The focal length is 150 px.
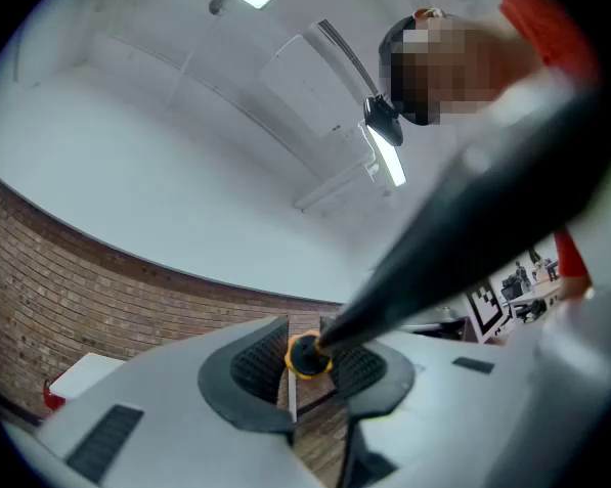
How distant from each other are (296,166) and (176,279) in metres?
2.13

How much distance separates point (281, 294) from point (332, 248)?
1579 mm

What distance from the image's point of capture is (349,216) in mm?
3216

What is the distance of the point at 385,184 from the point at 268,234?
208.8cm

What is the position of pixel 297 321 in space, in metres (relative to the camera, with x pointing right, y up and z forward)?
(-0.101, -0.984, 1.838)

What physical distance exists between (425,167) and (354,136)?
1.48 meters

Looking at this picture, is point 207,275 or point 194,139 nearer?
point 207,275

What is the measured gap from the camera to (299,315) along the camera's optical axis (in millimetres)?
1900

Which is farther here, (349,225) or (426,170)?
(349,225)

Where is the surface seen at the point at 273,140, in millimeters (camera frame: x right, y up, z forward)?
(-427, 1406, 1852)

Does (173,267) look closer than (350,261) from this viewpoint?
Yes

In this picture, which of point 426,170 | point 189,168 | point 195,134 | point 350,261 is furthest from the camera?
point 350,261

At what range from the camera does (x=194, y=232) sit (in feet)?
3.68

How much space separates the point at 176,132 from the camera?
1.14 meters

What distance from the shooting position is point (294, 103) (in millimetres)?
1183

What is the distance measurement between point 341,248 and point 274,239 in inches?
73.17

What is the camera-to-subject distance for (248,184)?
179.0 centimetres

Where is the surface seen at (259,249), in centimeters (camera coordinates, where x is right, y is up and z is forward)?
(-49.1, -5.5, 161.2)

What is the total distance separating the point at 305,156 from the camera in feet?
7.28

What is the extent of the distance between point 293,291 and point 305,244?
2.570 feet

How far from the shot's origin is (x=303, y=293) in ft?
6.25

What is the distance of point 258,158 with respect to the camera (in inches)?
80.53

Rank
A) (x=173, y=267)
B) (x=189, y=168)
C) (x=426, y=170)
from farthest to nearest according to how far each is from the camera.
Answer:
(x=426, y=170) → (x=189, y=168) → (x=173, y=267)
